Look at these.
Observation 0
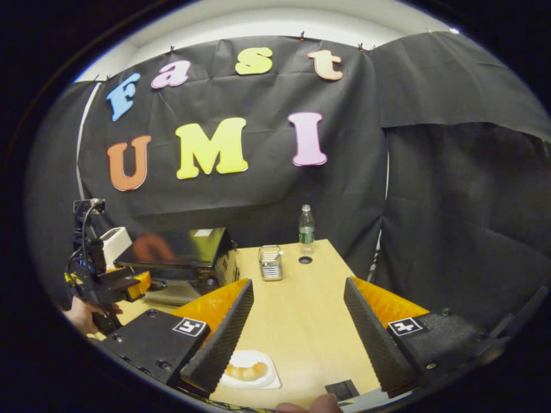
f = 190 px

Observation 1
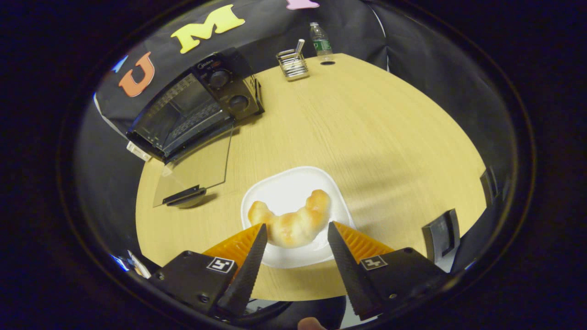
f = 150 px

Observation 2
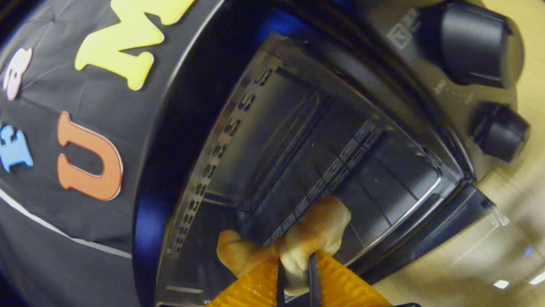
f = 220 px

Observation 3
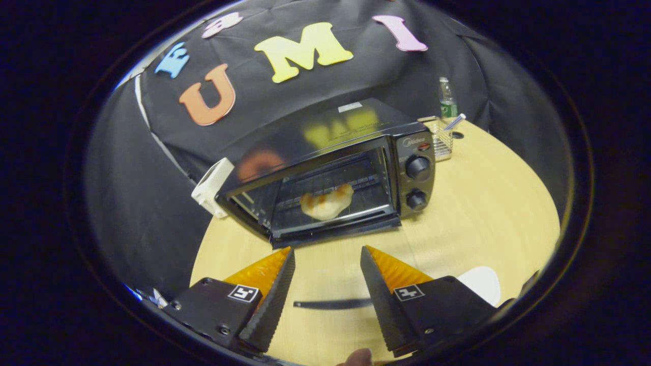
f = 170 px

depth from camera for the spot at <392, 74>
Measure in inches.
18.8
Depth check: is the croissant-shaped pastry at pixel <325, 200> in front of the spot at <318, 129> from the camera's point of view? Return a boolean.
false
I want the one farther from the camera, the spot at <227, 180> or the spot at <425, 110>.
spot at <425, 110>
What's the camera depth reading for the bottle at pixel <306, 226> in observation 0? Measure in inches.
27.2
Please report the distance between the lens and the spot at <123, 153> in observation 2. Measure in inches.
21.5
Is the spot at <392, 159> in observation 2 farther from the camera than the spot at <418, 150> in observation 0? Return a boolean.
false
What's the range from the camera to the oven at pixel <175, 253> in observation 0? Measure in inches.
16.6
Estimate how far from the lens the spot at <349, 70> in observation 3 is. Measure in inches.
19.3
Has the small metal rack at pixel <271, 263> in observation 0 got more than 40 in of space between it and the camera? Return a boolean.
false
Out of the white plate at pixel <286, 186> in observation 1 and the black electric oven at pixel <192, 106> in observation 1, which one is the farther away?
black electric oven
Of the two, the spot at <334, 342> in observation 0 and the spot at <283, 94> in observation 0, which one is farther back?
spot at <283, 94> in observation 0
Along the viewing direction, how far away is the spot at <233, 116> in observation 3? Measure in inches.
22.6
